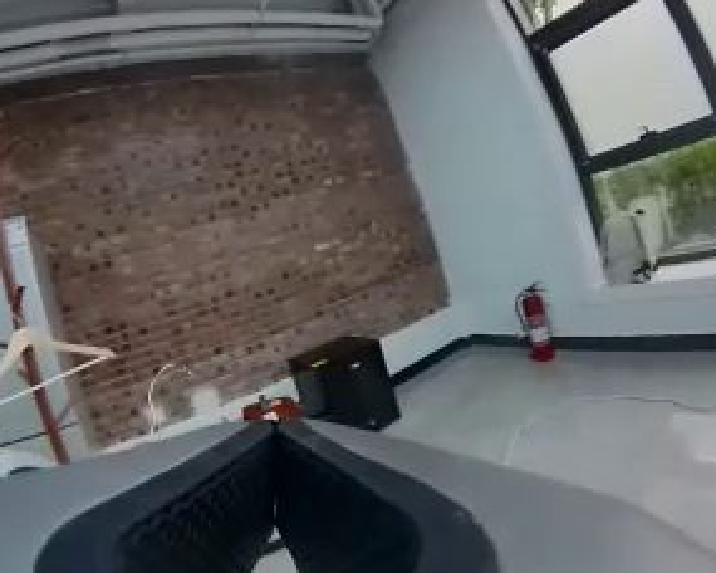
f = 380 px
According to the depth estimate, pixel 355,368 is 7 ft from the camera.
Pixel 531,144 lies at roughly 7 ft from the camera.
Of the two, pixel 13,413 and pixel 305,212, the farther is pixel 305,212.
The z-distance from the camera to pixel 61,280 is 5 ft.
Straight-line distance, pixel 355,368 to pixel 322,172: 4 ft.
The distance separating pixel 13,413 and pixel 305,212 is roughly 6 ft.
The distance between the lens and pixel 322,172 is 8 ft.
